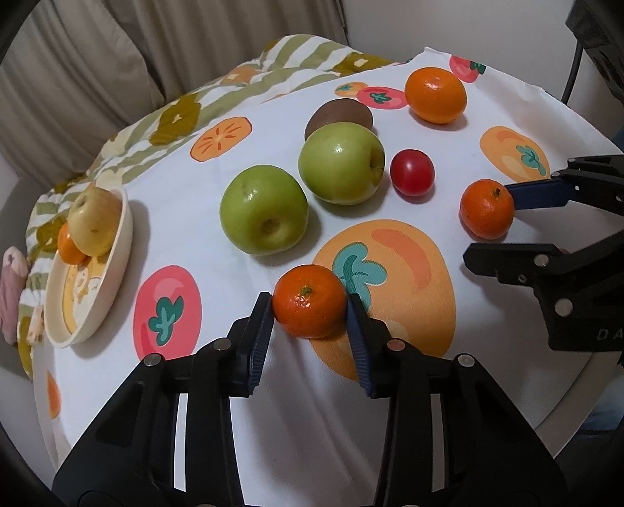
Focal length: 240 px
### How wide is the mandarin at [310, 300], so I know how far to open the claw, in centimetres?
Just about 3.4 cm.

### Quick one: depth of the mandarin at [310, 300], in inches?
Roughly 4.1 in from the viewpoint.

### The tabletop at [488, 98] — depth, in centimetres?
Maybe 19.8 cm.

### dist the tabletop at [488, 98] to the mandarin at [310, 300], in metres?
Roughly 0.317 m in a straight line.

